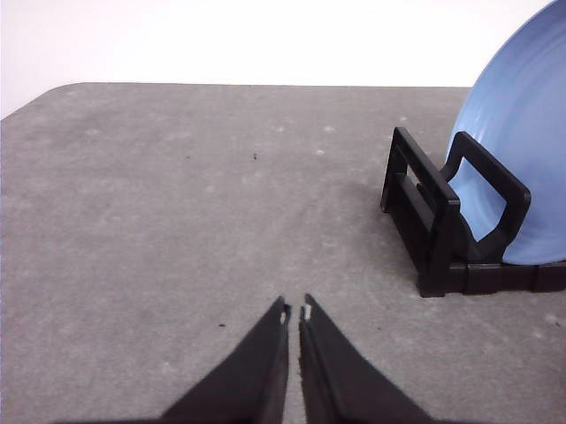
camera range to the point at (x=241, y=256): 313mm
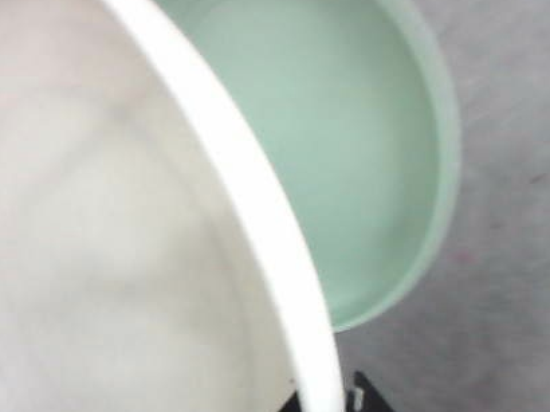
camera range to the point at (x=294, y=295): 90mm
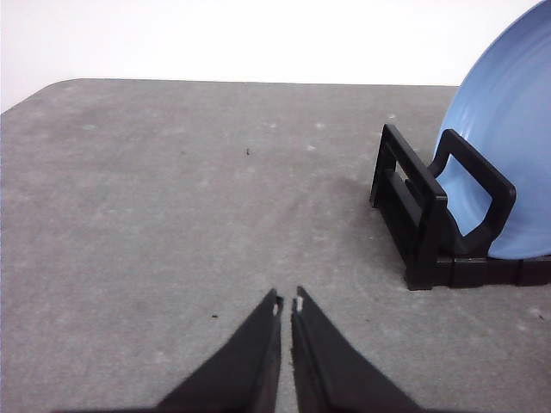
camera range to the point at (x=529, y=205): 288mm
